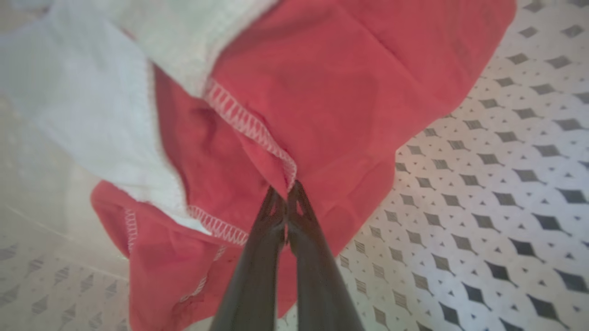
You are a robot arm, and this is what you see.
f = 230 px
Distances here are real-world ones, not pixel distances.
Input: What's the as-the-crow-flies distance from pixel (47, 271) to pixel (43, 230)?
Output: 0.023 m
Input: Is pixel (47, 271) nearer than 0.3 m to the camera or not?
Output: Yep
Input: How far does pixel (53, 286) lie from the point of view of this shot?
Output: 0.116 m
Input: Could you estimate how far pixel (43, 230) is from the camera?
Output: 0.118 m
Input: How much is the distance from pixel (62, 260) to pixel (50, 223)?
Output: 0.024 m
Input: depth from camera for pixel (50, 223)
Output: 0.119 m
